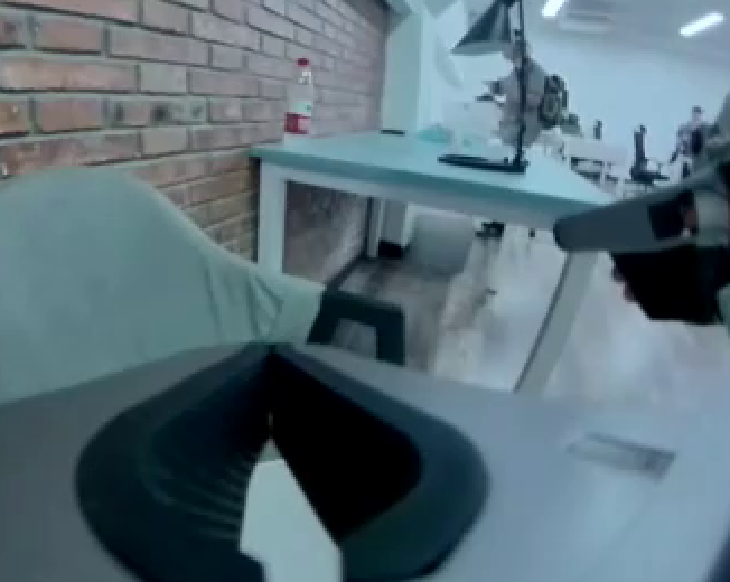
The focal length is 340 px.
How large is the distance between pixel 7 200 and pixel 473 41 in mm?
893

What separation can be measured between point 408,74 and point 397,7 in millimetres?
366

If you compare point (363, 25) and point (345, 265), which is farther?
point (345, 265)

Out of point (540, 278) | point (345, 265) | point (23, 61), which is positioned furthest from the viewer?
point (540, 278)

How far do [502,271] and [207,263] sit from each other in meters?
2.068

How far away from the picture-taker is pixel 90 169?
0.893 feet

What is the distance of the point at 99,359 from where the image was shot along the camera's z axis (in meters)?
0.317

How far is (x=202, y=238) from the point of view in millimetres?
403

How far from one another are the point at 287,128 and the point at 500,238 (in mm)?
2347

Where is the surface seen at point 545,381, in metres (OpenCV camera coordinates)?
(0.409, 0.217, 0.799)

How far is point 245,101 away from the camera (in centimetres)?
66.5

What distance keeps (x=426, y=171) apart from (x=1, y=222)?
2.272ft

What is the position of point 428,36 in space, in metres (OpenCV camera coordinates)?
(0.456, -1.391, 1.615)

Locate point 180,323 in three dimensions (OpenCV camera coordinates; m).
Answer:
(-0.234, 0.054, 0.406)

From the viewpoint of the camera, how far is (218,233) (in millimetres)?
740

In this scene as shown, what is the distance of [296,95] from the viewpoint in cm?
70.6

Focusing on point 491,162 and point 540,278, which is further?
point 540,278

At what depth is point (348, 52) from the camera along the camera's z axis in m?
1.125

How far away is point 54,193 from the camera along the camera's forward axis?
9.13 inches

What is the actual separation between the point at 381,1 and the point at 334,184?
1.349m

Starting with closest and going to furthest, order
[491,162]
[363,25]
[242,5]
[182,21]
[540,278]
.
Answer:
[182,21] → [242,5] → [491,162] → [363,25] → [540,278]

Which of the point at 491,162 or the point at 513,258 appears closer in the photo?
the point at 491,162

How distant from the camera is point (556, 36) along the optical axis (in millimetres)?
4702
